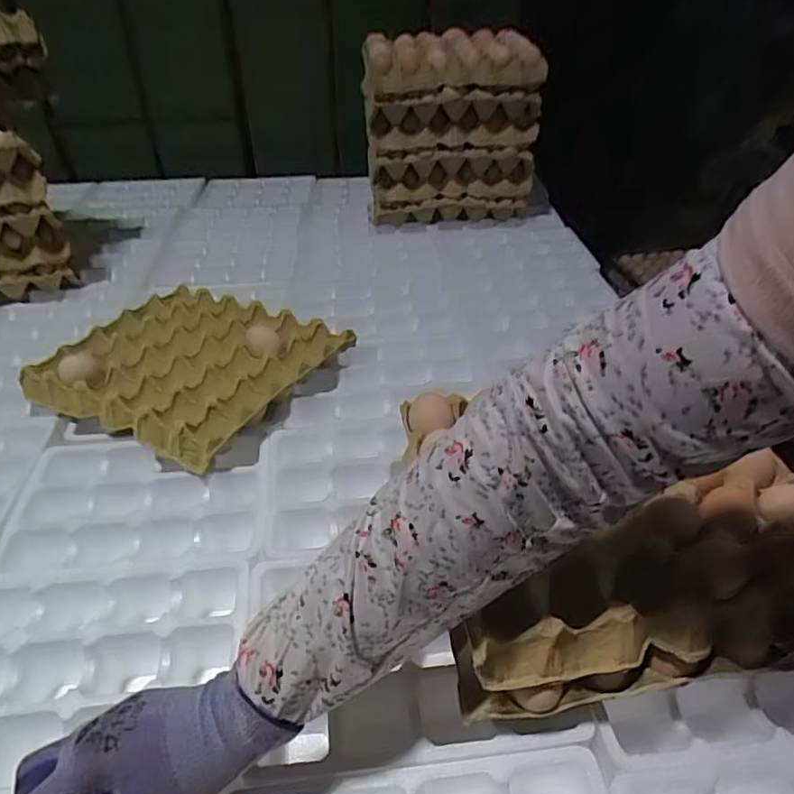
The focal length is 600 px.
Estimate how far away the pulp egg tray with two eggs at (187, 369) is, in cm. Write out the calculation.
Endpoints: (20, 384), (354, 333)
Real size ≈ 41.0 cm
Size in the image = sqrt((354 - 20)^2 + (384 - 333)^2) = 338 px
Depth = focal length * real size / size in the image = 600 * 41.0 / 338 = 72.8 cm
